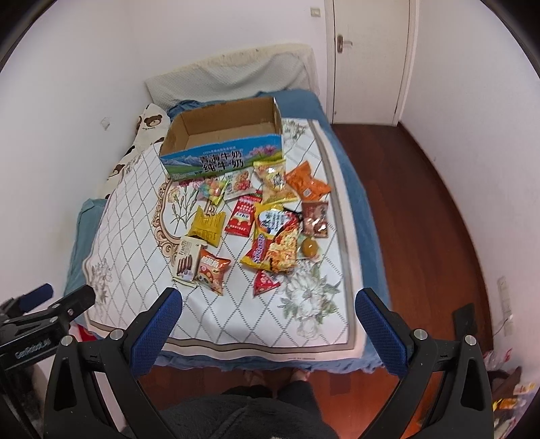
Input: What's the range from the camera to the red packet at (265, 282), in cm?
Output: 38.6
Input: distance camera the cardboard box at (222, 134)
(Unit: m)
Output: 0.636
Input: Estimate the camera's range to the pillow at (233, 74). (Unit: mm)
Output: 1305
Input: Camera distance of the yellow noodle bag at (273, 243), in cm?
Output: 42.2
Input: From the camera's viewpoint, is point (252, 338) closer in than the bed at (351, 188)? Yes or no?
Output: yes
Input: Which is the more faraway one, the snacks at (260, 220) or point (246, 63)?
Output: point (246, 63)
